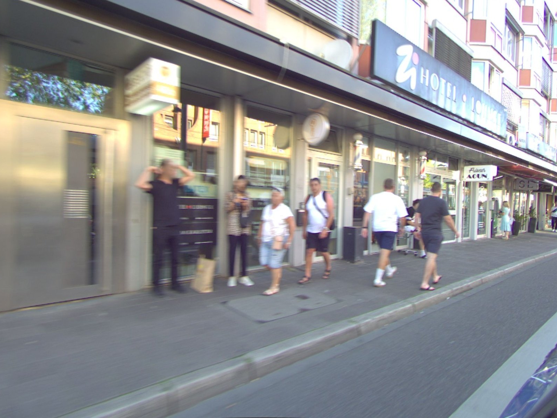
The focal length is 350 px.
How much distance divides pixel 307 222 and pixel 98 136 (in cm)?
356

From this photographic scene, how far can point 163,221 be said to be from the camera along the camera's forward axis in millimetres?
4589

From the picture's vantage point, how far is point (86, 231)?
429 cm

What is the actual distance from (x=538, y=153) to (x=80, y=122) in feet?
68.2

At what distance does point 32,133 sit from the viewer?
12.6ft

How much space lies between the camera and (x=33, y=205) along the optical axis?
3903 millimetres

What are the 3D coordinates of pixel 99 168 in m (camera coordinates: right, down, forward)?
(-2.32, -0.51, 4.38)

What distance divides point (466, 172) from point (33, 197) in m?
13.0

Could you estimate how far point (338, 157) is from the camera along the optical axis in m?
7.89

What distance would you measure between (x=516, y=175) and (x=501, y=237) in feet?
14.6

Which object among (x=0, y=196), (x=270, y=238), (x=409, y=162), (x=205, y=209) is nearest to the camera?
(x=0, y=196)

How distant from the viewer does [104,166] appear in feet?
14.6

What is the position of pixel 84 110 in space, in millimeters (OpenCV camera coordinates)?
(-2552, -1244, 4422)

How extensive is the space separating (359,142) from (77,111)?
5672mm

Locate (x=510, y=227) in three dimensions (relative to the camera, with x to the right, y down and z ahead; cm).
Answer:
(1123, 86, 1724)

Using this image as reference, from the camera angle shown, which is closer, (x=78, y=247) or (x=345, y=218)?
(x=78, y=247)

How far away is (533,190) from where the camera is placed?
64.4ft

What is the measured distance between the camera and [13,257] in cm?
378

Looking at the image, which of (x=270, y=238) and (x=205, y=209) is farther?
(x=205, y=209)

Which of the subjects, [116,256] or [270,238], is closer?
[116,256]

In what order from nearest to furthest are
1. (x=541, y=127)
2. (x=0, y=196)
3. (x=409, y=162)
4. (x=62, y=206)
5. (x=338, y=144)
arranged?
(x=0, y=196) → (x=62, y=206) → (x=338, y=144) → (x=409, y=162) → (x=541, y=127)

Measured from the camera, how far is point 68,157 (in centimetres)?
414

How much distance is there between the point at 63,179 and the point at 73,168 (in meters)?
0.18
